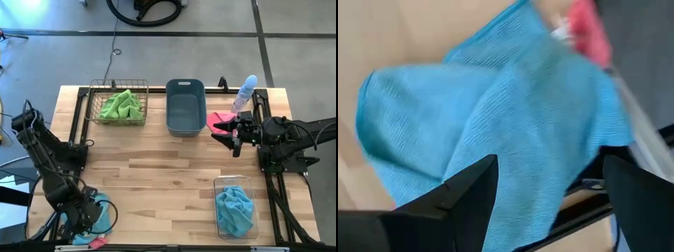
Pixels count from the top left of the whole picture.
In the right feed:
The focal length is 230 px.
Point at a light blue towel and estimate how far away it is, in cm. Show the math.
Position in the image: (497, 111)
Edges: (387, 190), (611, 78)
Size in the image = sqrt((611 - 387)**2 + (190 - 78)**2) = 250 px
Actual size ~ 20.0 cm
Distance from the camera = focal length * actual size / size in the image = 230 * 20.0 / 250 = 18.4 cm
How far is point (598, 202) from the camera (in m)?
0.275
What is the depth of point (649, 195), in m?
0.072
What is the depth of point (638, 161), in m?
0.199
